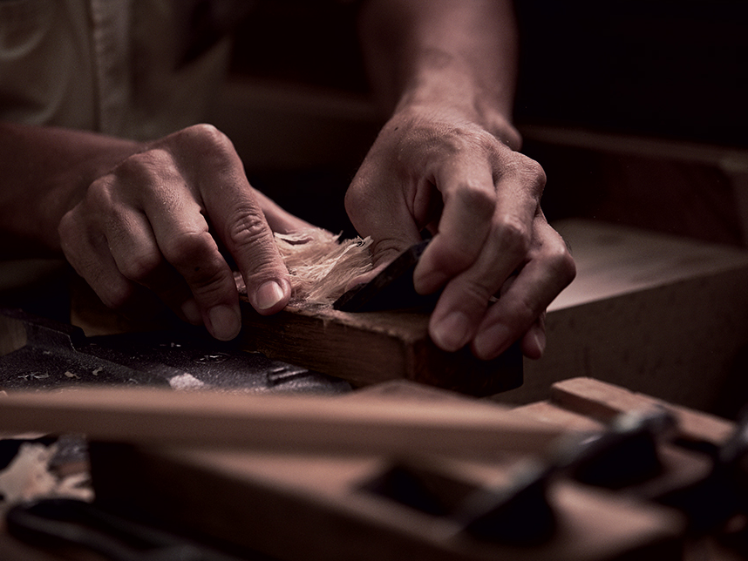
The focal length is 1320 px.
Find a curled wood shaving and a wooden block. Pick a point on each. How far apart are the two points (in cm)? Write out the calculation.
Curled wood shaving: pixel (323, 264), depth ~ 72.8 cm
Wooden block: pixel (259, 422), depth ~ 47.7 cm
Offset in the image plane ~ 6.1 cm
Depth offset = 72.8 - 47.7 = 25.1 cm
Straight-line distance = sqrt(offset in the image plane**2 + depth offset**2) = sqrt(6.1**2 + 25.1**2) = 25.8 cm
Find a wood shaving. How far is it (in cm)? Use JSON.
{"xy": [31, 483], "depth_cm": 56.5}
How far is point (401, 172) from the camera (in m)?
0.75
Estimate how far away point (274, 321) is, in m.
0.69
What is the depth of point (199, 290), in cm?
70.5
